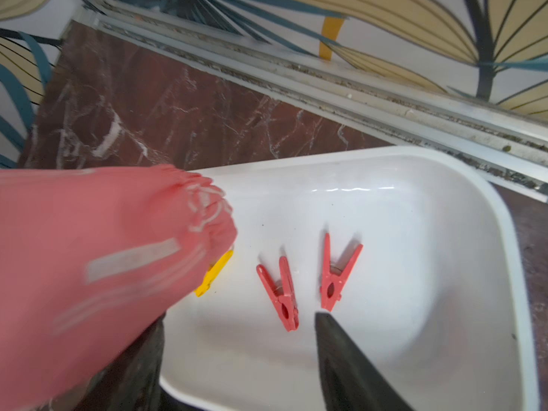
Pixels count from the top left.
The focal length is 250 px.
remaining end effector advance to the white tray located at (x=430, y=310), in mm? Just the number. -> 62
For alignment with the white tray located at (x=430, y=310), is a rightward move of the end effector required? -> yes
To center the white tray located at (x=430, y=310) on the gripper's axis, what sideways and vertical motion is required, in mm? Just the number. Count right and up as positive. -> [137, -69]
